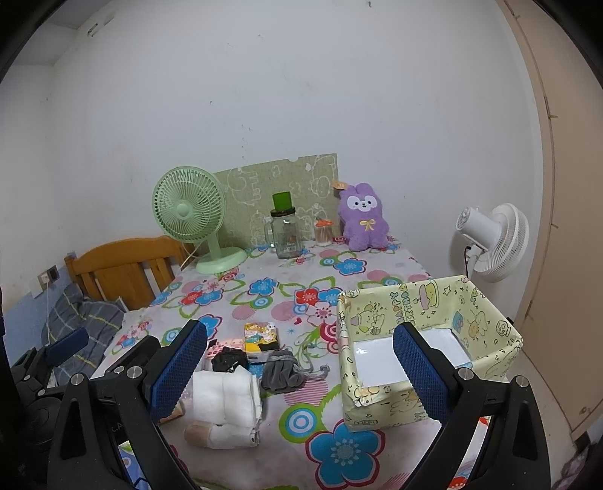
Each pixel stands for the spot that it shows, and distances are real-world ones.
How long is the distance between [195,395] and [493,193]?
3.705 feet

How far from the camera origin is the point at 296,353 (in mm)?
338

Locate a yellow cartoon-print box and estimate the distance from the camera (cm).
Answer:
(449, 344), 27.7 cm

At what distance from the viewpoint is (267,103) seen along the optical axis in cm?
62.5

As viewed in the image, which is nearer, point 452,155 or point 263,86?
point 263,86

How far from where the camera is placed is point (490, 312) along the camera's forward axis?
20.1cm

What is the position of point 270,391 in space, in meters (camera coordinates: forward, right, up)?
(0.275, -0.040, -0.179)

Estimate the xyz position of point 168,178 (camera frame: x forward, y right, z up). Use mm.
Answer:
(511, -341, 209)

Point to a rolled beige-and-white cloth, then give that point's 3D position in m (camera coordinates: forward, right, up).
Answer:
[221, 435], at (0.197, -0.090, -0.202)

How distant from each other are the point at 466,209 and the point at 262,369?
762mm

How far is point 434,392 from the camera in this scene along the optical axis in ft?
0.212

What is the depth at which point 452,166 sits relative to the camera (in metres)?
0.669

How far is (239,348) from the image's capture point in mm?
348

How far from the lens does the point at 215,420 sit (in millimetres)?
216

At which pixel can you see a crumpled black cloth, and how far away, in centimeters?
(228, 358), 29.0 centimeters

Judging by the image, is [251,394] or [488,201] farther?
[488,201]

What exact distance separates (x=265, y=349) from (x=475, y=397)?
0.986ft

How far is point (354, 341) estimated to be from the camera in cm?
31.7

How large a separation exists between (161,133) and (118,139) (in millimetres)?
242

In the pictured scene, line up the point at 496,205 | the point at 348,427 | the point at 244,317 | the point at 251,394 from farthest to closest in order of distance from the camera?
the point at 496,205 > the point at 244,317 > the point at 251,394 > the point at 348,427

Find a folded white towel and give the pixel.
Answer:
(219, 398)

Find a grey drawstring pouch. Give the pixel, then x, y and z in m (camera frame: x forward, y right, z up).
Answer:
(283, 371), at (0.272, -0.021, -0.144)
